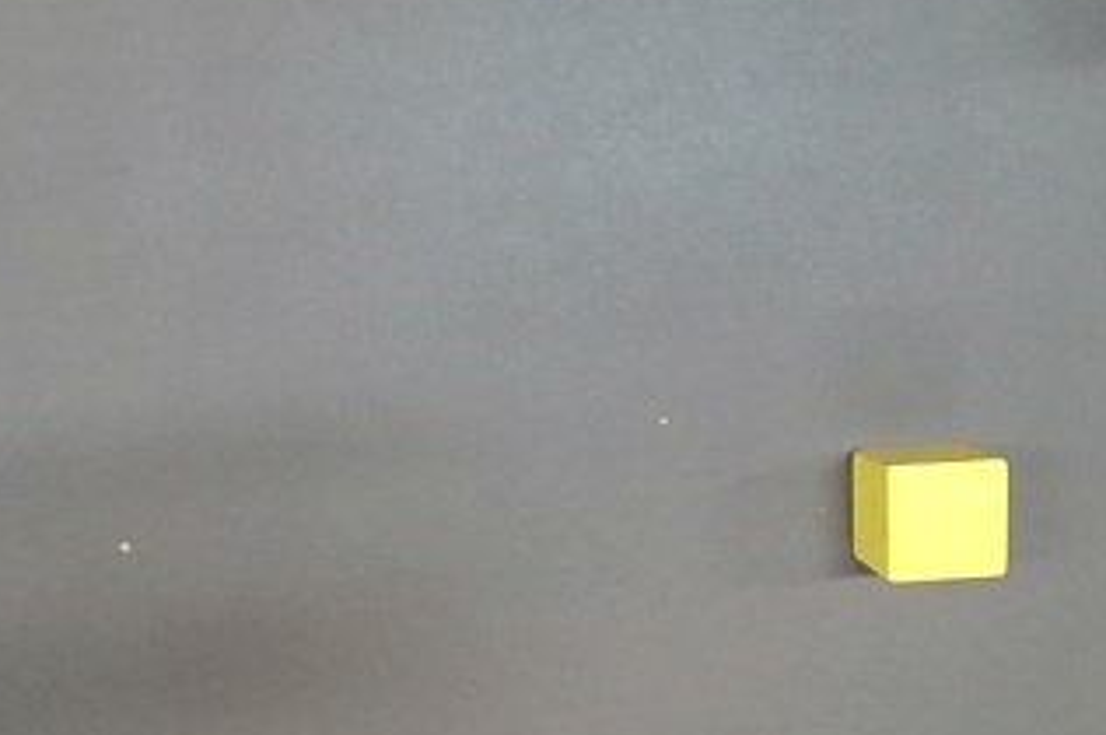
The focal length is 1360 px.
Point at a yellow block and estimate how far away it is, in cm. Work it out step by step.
Location: (932, 505)
Opposite edges: (852, 514), (1009, 514)
Apparent size = 1009 - 852 = 157 px
Real size: about 6.4 cm
Depth = focal length * real size / apparent size = 1360 * 6.4 / 157 = 55.4 cm
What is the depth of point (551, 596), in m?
0.613
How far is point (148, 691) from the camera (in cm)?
62.2
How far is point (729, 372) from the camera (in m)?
0.597
